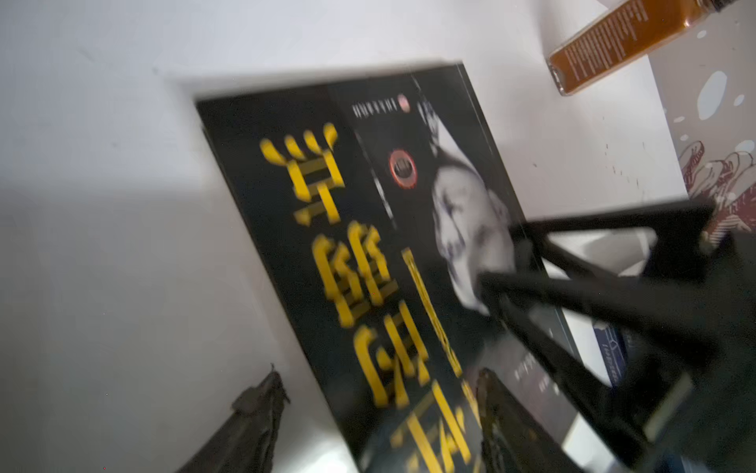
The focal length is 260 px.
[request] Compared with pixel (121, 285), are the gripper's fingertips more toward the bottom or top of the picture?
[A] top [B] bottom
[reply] B
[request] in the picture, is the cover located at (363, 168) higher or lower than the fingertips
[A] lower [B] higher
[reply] B
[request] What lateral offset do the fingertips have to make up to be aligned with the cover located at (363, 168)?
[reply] left 0.006 metres
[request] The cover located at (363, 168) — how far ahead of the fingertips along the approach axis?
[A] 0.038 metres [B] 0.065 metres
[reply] B
